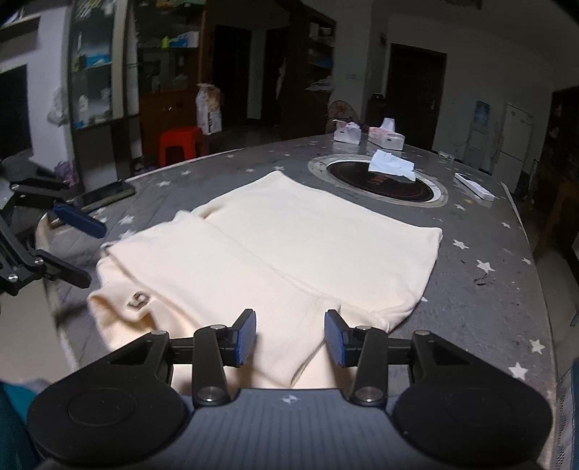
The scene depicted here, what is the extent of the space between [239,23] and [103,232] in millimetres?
5425

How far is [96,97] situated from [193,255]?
169.9 centimetres

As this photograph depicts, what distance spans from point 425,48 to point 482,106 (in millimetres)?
1418

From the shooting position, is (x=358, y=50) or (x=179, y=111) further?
(x=358, y=50)

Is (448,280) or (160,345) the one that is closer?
(160,345)

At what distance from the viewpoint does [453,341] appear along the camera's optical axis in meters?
0.19

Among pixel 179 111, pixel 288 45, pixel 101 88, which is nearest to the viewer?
pixel 101 88

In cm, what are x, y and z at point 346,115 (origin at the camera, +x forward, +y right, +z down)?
(381.6, 90.5, -213.8)

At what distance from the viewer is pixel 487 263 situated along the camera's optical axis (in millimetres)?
292

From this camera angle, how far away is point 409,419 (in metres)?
0.04

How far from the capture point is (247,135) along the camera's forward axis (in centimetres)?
403.7

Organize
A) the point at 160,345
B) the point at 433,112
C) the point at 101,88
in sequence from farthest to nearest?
the point at 433,112 → the point at 101,88 → the point at 160,345

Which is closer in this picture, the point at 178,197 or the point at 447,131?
the point at 178,197

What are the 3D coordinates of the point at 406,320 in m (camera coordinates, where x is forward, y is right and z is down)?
(0.209, 0.099, 0.060)

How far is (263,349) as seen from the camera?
0.540 ft

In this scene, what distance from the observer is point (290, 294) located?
0.21 meters

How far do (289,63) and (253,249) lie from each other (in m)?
4.03

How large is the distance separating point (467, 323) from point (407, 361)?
0.577 ft

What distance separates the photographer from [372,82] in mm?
3719

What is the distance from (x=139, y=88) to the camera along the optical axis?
1.62 meters

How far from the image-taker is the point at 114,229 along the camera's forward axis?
0.960 ft

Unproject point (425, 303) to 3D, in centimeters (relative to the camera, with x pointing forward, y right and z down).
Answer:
(22.7, 12.8, 5.0)

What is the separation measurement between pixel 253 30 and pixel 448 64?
11.958 feet
